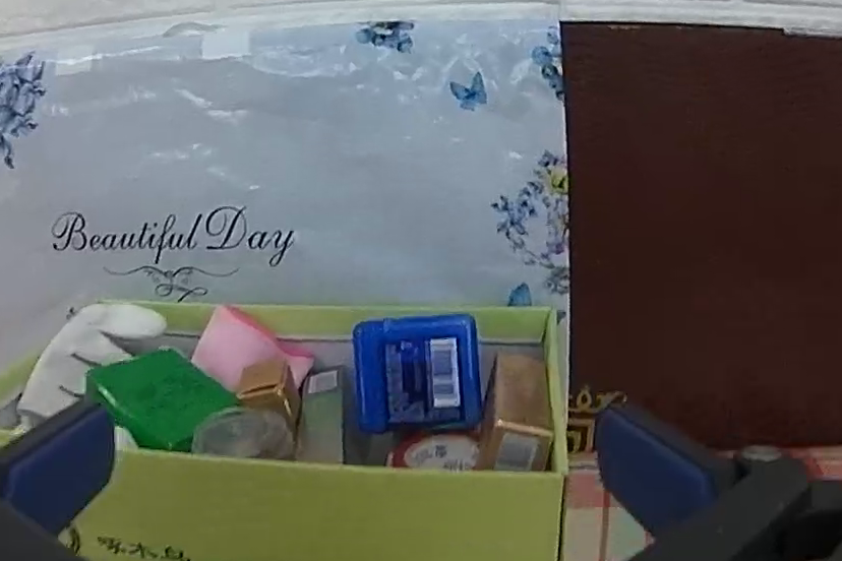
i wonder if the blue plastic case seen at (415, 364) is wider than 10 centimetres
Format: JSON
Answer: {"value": false}
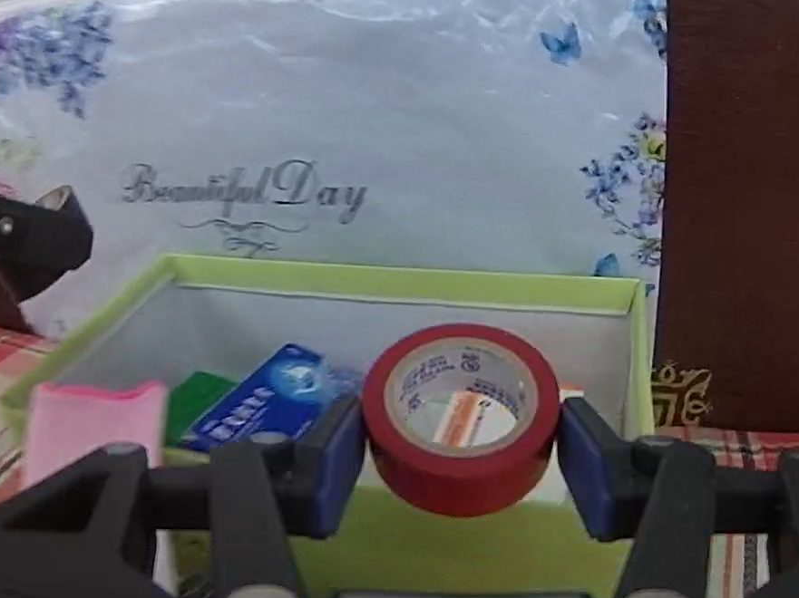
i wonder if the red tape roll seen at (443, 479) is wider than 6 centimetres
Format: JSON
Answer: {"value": false}
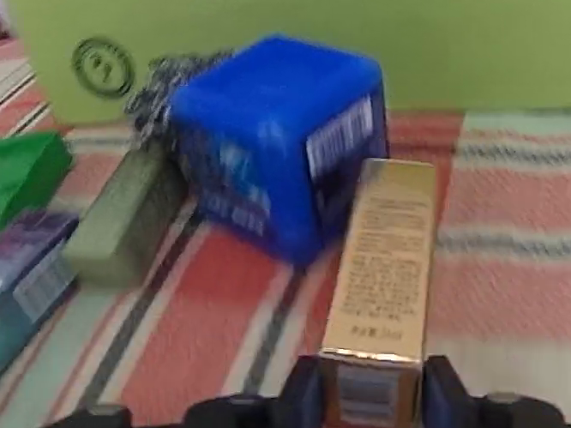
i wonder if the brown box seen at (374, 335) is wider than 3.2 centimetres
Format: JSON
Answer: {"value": false}
